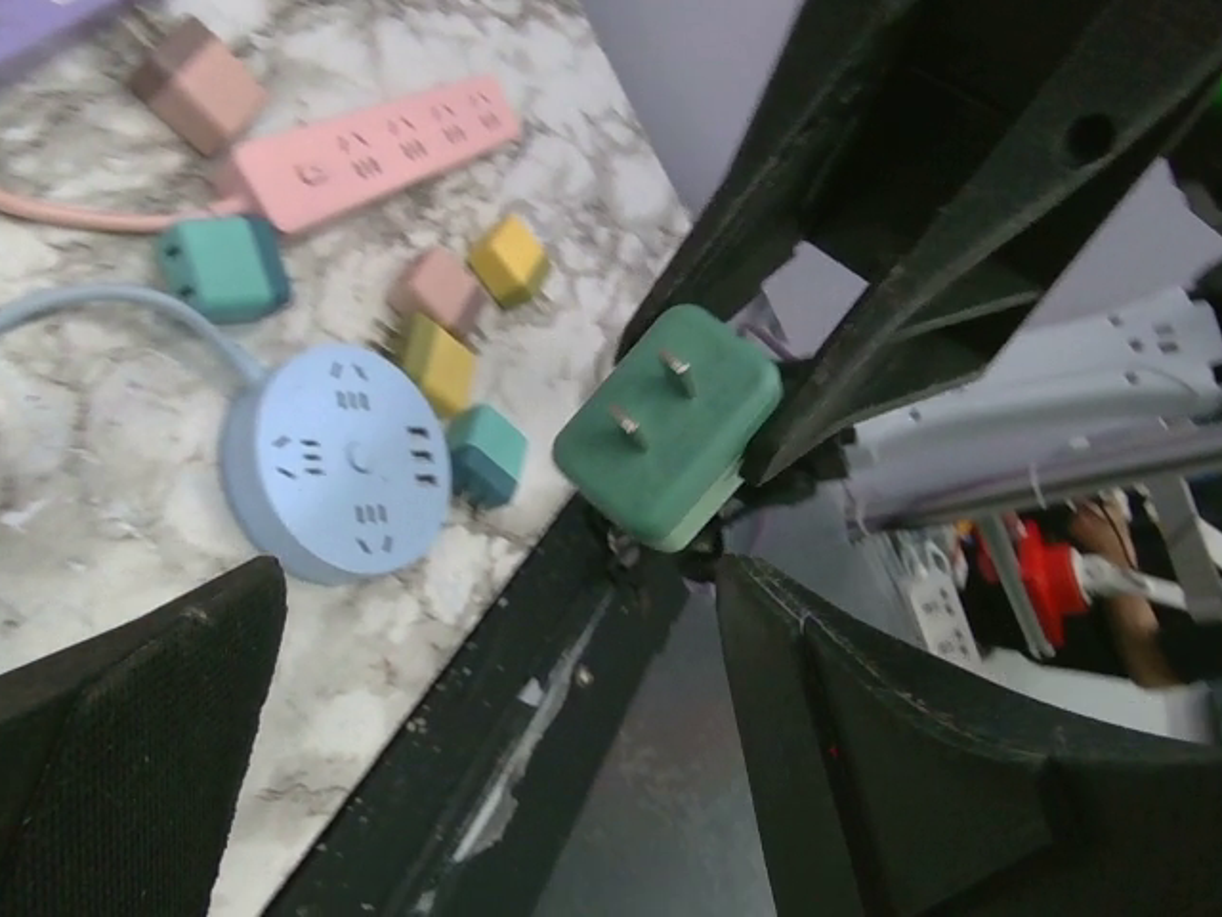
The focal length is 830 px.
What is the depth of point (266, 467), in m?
0.340
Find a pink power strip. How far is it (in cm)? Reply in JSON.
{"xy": [321, 170], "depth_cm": 40.0}
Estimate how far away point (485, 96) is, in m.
0.521
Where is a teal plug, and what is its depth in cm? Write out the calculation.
Position in the image: (653, 440)
Edges: (601, 512), (751, 344)
Span in pixels = √((751 − 601)² + (512 − 344)²) = 225 px
True span ≈ 4.1 cm
Distance from the camera = focal length × true span ÷ span in pixels = 830 × 4.1 ÷ 225 = 15.1 cm
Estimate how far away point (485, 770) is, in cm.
42.6
